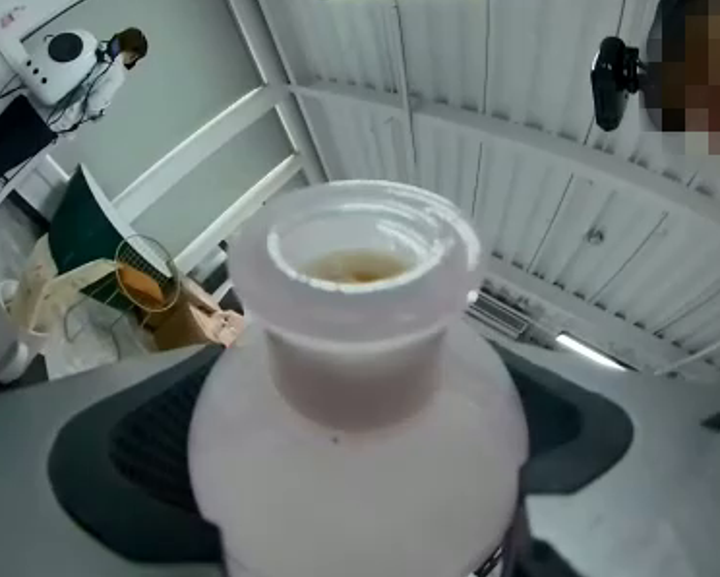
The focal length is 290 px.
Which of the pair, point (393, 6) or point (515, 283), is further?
point (515, 283)

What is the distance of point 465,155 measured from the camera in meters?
2.19

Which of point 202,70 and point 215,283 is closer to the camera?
point 202,70

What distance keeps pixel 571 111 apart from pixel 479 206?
132.6 cm

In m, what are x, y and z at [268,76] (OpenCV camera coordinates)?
(-0.964, -2.131, 2.382)

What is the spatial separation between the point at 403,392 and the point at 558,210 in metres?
2.58

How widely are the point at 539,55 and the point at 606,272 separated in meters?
1.96

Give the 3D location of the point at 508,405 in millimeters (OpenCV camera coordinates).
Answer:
(44, 37, 85)

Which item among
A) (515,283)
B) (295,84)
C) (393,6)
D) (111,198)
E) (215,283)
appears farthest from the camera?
(215,283)

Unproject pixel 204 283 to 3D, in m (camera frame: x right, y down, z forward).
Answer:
(-2.084, 0.011, 3.706)

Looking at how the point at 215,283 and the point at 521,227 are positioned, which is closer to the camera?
the point at 521,227

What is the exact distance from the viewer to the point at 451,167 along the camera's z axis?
2405mm

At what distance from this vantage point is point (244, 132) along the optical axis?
8.677 feet

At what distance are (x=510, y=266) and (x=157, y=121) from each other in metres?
3.82

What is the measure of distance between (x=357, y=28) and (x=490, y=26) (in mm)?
1082

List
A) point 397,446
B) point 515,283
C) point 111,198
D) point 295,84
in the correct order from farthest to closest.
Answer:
point 515,283
point 295,84
point 111,198
point 397,446

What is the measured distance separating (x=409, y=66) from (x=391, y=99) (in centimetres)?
32.4

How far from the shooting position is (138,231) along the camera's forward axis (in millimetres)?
2395

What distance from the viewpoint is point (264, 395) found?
7.8 cm

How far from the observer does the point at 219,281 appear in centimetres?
373.5

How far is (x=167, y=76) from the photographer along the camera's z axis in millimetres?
1767

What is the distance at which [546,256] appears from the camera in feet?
8.42

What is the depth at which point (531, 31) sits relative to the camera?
1.05m
